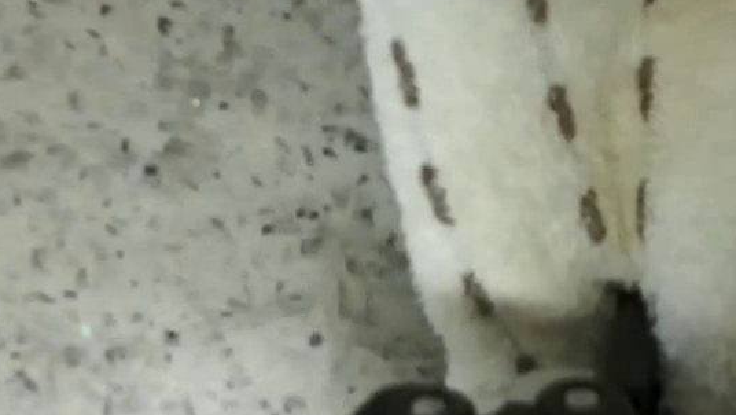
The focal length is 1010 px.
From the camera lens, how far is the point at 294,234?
180mm

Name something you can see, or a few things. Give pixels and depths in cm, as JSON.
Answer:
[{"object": "speckled beige counter", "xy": [169, 91], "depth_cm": 18.2}, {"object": "pale cream cloth", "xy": [720, 19], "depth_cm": 13.6}]

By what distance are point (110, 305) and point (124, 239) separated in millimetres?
12

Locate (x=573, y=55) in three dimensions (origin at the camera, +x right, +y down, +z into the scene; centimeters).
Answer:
(2.9, -2.2, 14.1)

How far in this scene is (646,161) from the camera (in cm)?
14.1

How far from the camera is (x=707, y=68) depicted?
0.450 ft

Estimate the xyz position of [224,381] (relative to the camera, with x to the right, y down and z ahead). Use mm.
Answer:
(-25, 31, 181)

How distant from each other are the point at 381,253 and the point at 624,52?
2.36 inches

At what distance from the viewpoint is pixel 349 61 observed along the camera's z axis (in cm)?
18.0

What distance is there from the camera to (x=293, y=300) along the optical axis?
0.592 ft

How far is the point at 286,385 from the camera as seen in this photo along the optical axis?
180 millimetres

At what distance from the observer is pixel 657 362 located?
0.452 feet

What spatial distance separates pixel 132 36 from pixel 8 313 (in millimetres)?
52

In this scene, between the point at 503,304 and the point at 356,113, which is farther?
the point at 356,113

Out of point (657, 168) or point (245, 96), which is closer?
point (657, 168)

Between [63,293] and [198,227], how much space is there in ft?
0.08

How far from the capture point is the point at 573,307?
0.15m
